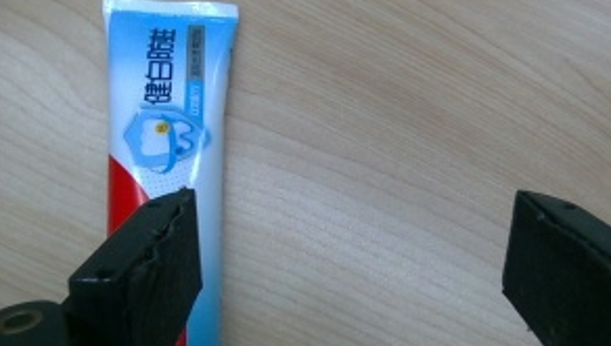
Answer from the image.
The toothpaste tube located at column 168, row 126 appears at a camera distance of 0.178m.
The spot at pixel column 496, row 145 appears at a camera distance of 0.218m.
The spot at pixel column 476, row 147 appears at a camera distance of 0.216m.
The spot at pixel column 467, row 112 appears at a camera distance of 0.221m.
